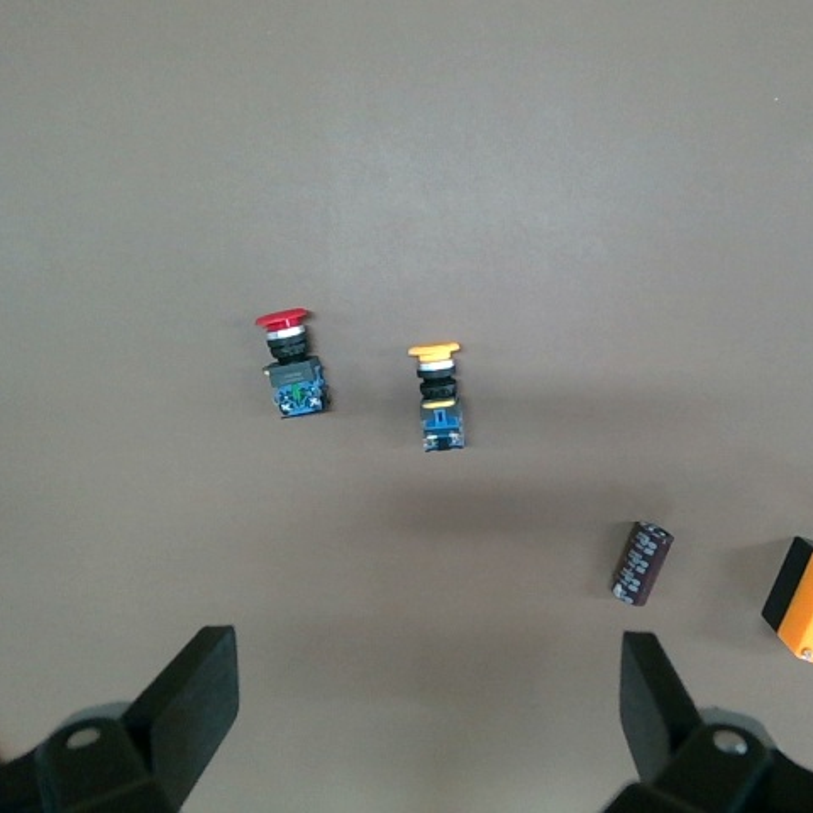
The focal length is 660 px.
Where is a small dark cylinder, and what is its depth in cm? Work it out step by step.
Location: (644, 561)
Edge pixels: (622, 602), (656, 526)
Size in the image = sqrt((656 - 622)^2 + (602 - 526)^2) = 83 px
Real size ≈ 6.7 cm
Depth = focal length * real size / size in the image = 660 * 6.7 / 83 = 53.3 cm
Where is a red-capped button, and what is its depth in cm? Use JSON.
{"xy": [287, 365], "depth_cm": 48.8}
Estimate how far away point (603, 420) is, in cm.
52.2
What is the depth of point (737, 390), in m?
0.52
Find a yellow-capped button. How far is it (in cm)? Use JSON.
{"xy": [436, 397], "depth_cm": 49.1}
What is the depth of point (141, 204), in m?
0.49
